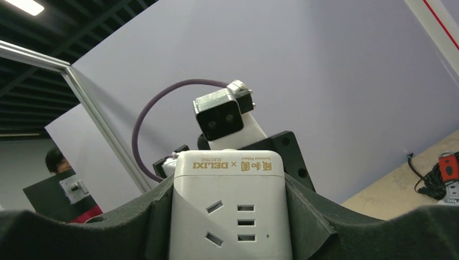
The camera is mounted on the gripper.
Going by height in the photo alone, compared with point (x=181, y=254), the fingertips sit higher.
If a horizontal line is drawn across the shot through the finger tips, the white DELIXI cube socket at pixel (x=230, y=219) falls below it.
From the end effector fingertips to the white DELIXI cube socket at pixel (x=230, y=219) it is 44 mm.
